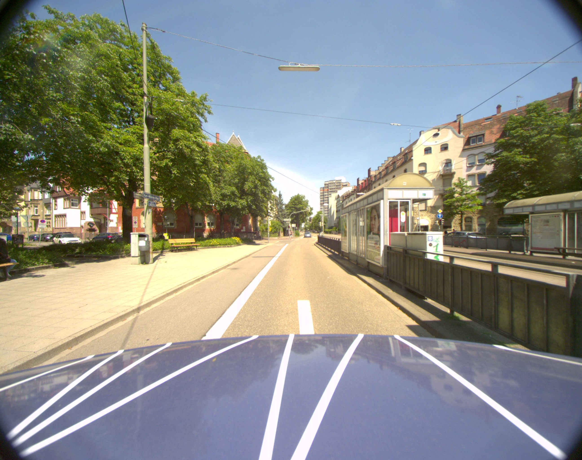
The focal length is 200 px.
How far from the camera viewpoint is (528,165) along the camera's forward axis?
1894 cm

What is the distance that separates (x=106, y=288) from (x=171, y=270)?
2577 mm

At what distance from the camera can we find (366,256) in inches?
270

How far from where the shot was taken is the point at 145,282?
6.43 m

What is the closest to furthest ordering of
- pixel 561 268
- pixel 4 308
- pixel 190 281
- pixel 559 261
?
pixel 4 308 < pixel 190 281 < pixel 561 268 < pixel 559 261

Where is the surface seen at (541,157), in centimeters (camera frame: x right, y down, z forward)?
(2186, -657, 1790)

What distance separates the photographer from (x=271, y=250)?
1769 centimetres

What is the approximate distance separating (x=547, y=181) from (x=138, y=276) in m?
29.6

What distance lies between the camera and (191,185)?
50.2ft

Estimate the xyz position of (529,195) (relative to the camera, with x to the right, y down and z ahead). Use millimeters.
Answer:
(20983, -3255, 18085)

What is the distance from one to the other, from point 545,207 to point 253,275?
503 inches

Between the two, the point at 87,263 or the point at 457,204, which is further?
the point at 457,204

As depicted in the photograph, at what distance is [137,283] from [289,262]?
653 centimetres

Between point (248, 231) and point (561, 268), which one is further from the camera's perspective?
point (248, 231)

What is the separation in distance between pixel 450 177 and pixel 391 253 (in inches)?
1611

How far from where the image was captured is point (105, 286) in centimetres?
580

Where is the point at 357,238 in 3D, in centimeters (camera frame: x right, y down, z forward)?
(261, 26, 812)

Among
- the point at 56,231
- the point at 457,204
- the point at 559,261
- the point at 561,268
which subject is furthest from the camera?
the point at 56,231

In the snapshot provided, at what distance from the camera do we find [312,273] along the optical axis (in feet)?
25.6

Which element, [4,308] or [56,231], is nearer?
[4,308]

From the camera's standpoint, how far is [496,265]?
9.16 meters

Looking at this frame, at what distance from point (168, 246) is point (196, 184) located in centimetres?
475

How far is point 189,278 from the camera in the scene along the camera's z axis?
275 inches
